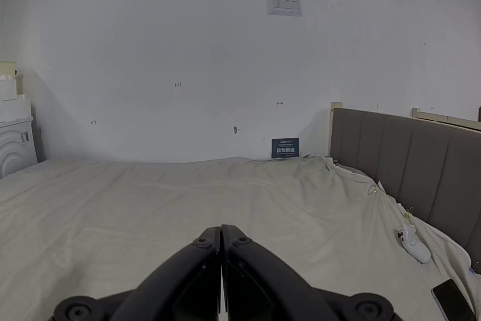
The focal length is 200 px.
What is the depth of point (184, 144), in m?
1.235
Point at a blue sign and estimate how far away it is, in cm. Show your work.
Pixel: (283, 147)
Edge pixels: (271, 148), (299, 147)
Apparent span = sqrt((299 - 271)**2 + (148 - 147)**2) = 28 px
Actual span ~ 17.7 cm
Depth = focal length * actual span / apparent span = 200 * 17.7 / 28 = 126.4 cm
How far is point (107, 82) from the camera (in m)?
1.176
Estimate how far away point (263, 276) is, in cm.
6.1
